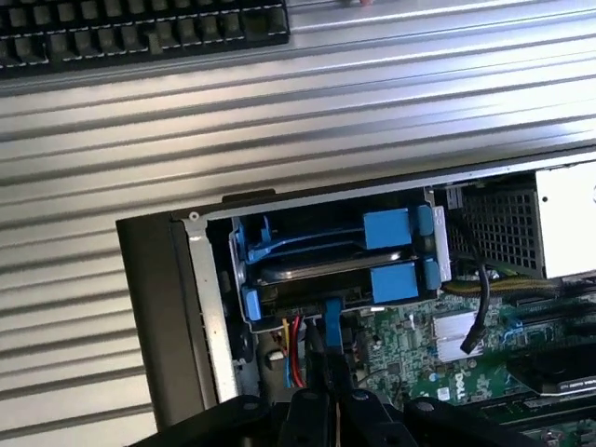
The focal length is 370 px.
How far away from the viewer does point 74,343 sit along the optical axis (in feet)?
1.179

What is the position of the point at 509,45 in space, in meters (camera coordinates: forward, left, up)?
(0.374, -0.219, 0.188)

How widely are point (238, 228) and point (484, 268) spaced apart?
0.591 ft

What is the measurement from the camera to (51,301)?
13.99 inches

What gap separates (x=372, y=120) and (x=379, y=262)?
199mm

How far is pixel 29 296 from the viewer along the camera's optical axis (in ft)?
1.160

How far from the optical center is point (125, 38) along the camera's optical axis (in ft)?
1.022

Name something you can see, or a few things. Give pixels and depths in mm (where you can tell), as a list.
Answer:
- drive cage [244, 244]: 233 mm
- disk [326, 268]: 217 mm
- blue cable [331, 322]

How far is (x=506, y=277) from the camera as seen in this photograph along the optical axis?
28.1 cm

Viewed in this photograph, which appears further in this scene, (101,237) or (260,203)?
(101,237)

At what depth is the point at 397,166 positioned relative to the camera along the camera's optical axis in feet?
1.222

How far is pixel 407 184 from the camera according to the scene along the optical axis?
196mm

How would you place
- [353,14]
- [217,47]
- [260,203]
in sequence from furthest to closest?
[353,14]
[217,47]
[260,203]

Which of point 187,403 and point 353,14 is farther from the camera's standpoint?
point 353,14

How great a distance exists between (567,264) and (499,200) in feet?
0.182

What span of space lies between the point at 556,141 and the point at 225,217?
37.6cm

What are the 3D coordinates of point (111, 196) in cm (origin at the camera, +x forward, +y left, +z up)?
(35.3, 18.0, 3.0)

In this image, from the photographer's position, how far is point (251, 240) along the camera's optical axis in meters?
0.245
